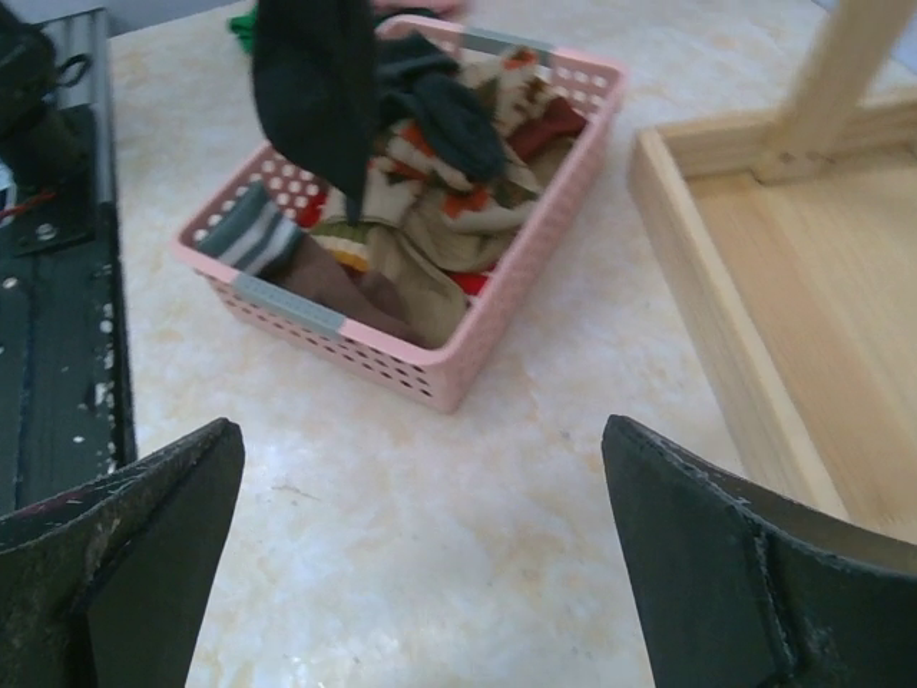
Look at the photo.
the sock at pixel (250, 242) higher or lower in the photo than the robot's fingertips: Higher.
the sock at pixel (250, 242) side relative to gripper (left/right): Left.
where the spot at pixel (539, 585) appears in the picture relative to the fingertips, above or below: Below.
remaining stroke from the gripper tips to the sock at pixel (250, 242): 24.8 centimetres.
